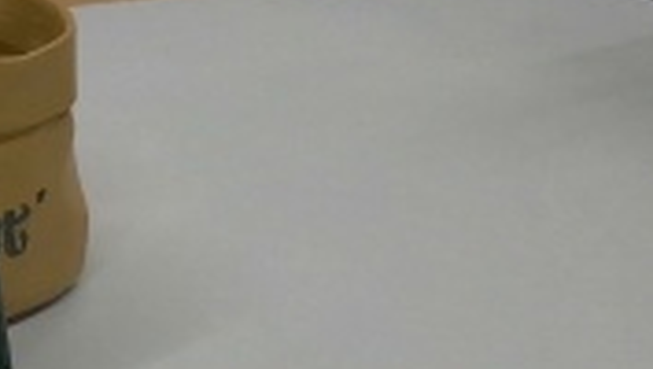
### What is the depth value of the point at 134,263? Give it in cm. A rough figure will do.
25 cm

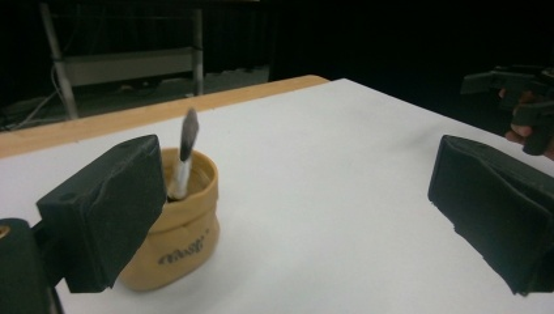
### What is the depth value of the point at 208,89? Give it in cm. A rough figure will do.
236 cm

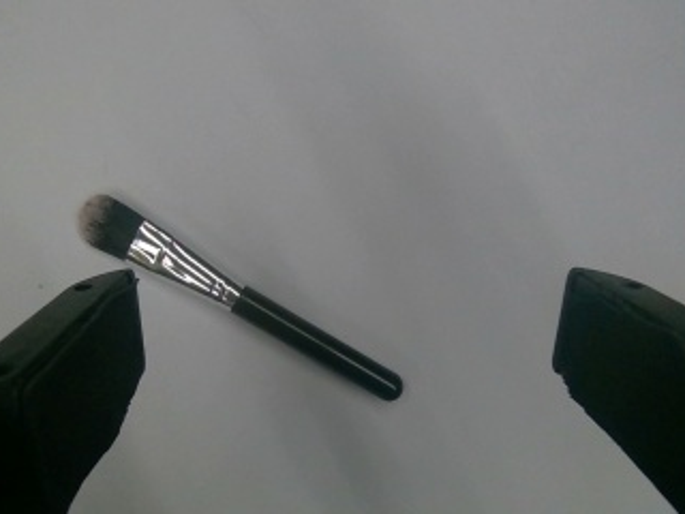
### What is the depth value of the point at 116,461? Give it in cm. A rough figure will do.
17 cm

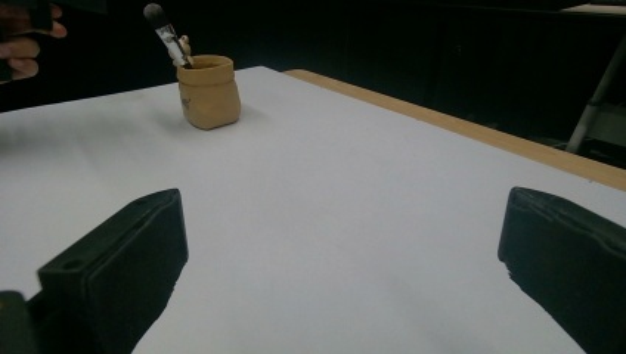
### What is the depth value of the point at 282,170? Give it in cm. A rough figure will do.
33 cm

